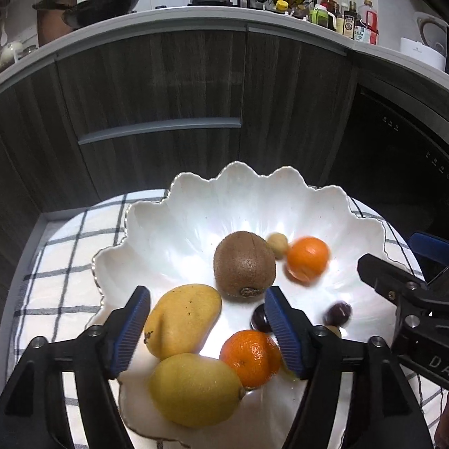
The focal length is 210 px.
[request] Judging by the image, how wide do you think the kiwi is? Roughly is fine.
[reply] Edge to edge, the kiwi spans 5 cm.
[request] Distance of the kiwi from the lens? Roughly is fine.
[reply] From the viewpoint of this photo, the kiwi is 17 cm away.
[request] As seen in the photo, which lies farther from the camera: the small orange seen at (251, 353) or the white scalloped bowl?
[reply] Between the small orange seen at (251, 353) and the white scalloped bowl, the one lying at greater depth is the white scalloped bowl.
